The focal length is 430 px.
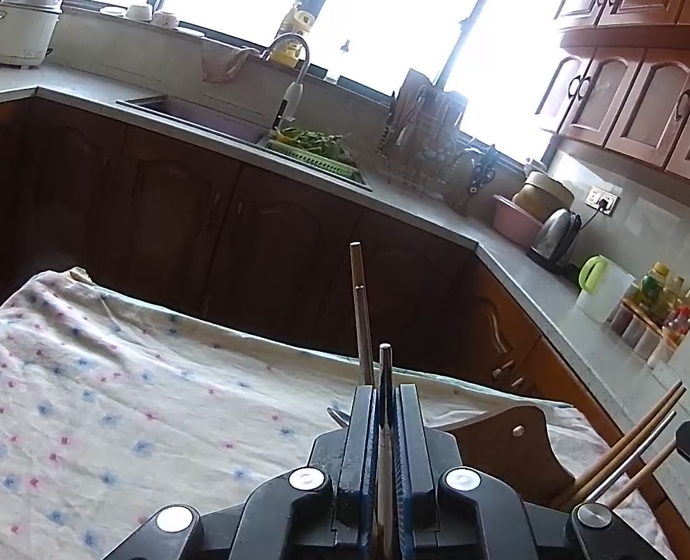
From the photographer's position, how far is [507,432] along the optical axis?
19.5 cm

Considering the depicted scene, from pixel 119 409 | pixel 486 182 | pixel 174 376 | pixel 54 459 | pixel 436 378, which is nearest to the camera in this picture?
pixel 54 459

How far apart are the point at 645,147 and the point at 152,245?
1472 mm

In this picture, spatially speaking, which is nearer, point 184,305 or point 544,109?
point 184,305

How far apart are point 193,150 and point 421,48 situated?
1.158 metres

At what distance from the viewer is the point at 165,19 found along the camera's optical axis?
139.9 cm

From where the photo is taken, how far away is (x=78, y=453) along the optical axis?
0.248m

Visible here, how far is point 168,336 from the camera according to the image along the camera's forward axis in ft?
1.340

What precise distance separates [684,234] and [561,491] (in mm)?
1318

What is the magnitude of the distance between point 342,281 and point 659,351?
0.908m

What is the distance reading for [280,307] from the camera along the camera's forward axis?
1296 millimetres

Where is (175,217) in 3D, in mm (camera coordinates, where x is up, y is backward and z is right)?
(176, -1139, -480)

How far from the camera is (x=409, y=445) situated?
3.64 inches

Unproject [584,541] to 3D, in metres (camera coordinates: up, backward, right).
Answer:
(-0.046, -0.056, 0.041)

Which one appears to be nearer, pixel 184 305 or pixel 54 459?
pixel 54 459

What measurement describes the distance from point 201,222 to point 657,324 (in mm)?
1320

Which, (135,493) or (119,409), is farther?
(119,409)

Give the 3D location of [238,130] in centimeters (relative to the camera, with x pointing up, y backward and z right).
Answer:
(52.2, -140.9, -37.8)

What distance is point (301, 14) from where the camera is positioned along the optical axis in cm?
144.1

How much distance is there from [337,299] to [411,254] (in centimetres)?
26.2

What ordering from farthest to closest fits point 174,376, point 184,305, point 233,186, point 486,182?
point 486,182
point 184,305
point 233,186
point 174,376

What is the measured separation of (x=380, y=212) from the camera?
1181 mm

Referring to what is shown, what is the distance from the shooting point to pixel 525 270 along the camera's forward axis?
1.182 metres
